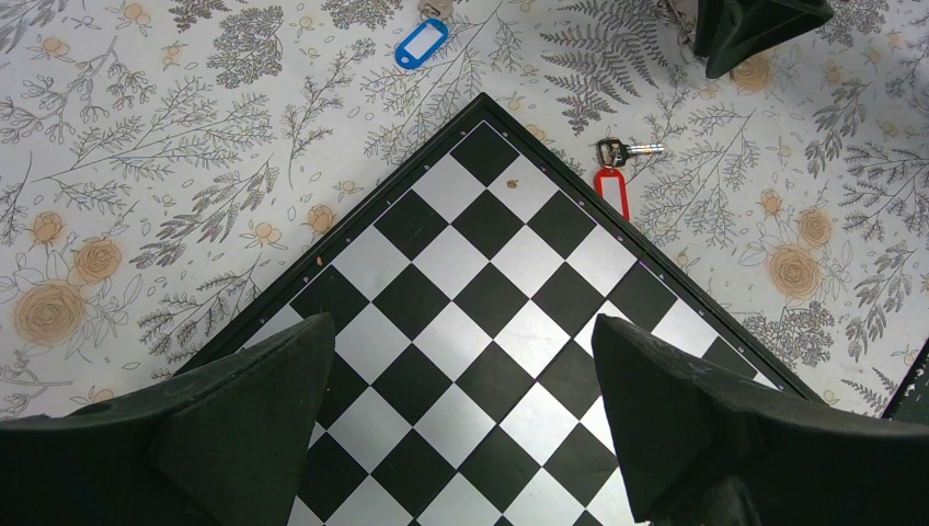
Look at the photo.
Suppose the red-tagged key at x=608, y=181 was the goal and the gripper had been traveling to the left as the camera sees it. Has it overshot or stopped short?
Overshot.
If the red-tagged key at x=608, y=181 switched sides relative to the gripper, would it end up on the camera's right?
No.
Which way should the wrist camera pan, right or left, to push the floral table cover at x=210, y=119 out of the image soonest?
Right.
